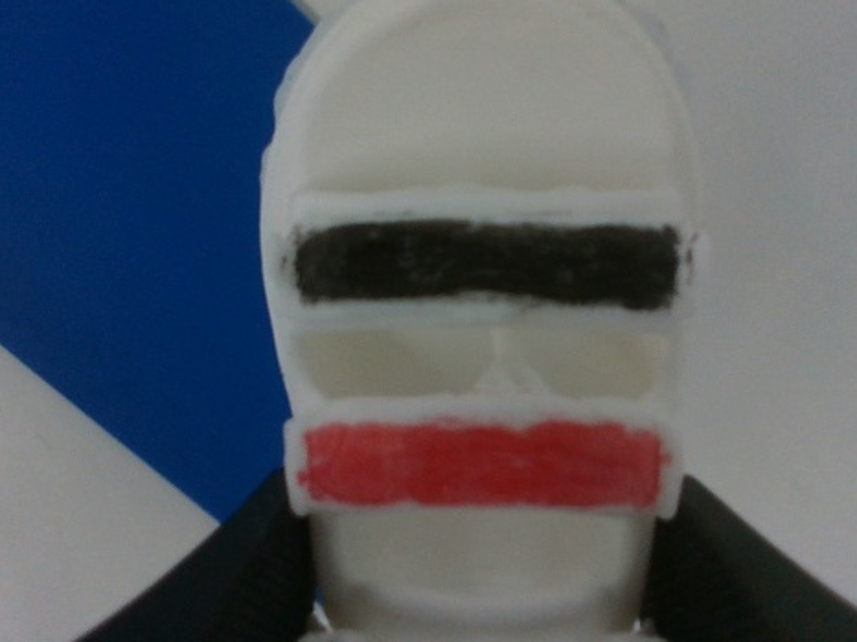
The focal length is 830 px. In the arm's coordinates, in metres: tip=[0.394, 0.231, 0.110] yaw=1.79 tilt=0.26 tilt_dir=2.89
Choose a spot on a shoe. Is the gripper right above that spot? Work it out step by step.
Shoe: at (479, 348)
Where the gripper would land: (473, 539)
Offset right in the image ~ -0.002 m
Offset up in the image ~ 0.031 m
Image right, in the arm's axes = (cos(yaw), sin(yaw)) = (cos(1.79), sin(1.79)) = (-0.217, 0.976)
Image up, in the arm's axes = (-sin(yaw), cos(yaw)) = (-0.976, -0.217)
Move = offset right * image right + offset up * image up = -0.002 * (-0.217, 0.976) + 0.031 * (-0.976, -0.217) = (-0.030, -0.009) m
New position = tip + move = (0.394, 0.231) + (-0.030, -0.009) = (0.364, 0.222) m
Distance to move = sqrt((-0.030)**2 + (-0.009)**2) = 0.031 m
Lined up (within 0.02 m)? 0.031 >= 0.02, so no
